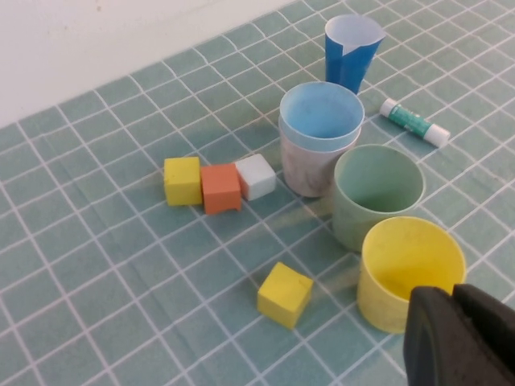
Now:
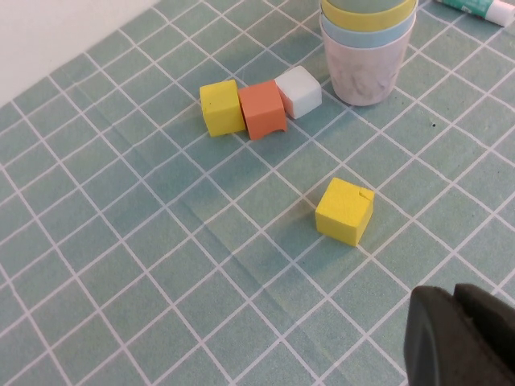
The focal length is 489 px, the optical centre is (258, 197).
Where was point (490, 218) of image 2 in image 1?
hidden
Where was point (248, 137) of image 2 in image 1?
[203, 211]
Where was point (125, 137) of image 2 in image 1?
[85, 194]
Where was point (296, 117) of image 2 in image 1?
[250, 199]
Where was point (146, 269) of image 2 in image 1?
[86, 329]
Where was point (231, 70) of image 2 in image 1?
[195, 146]
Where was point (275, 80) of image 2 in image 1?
[235, 163]
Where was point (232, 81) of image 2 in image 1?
[196, 158]
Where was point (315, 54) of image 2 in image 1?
[273, 144]
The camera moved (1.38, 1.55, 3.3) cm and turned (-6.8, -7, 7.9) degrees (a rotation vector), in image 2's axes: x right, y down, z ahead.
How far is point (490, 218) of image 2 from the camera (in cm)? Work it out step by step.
Match in image 1: hidden, so can't triangulate
Depth ≈ 39.2 cm
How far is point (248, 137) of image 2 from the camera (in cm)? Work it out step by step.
Match in image 1: (203, 211)
Lens distortion: small
Without the rotation = (203, 211) rotated by (6.8, 7, -7.9) degrees = (261, 156)
Disparity in y = 156 − 137 = 19 px
Pixels from centre = 156 − 197 = -41 px
Depth = (focal length × move down − pixels from centre × move ahead) / disparity = (489 × 1.55 − (-41) × 3.3) / 19 = (757.95 − (-135.3)) / 19 = 893.25 / 19 = 47.0 cm
